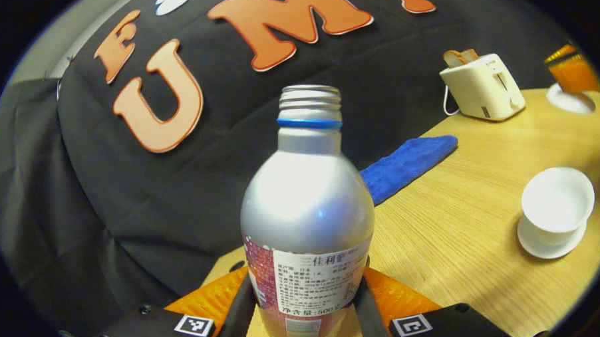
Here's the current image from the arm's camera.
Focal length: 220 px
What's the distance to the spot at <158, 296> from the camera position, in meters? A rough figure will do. 0.54
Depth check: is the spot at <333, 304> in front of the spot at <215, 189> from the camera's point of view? Yes.
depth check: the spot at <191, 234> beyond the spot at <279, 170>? Yes.
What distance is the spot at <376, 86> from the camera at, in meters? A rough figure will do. 0.49
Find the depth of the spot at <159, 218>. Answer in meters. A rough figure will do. 0.52
